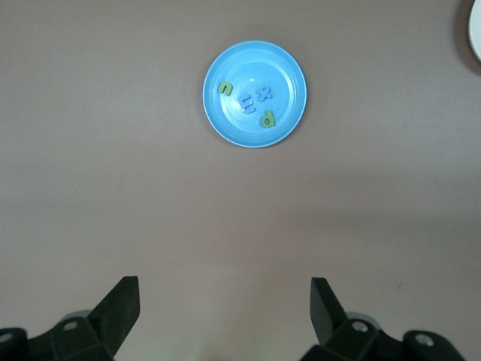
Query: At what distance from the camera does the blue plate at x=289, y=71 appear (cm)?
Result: 55.7 centimeters
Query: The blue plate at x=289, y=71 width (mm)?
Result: 200 millimeters
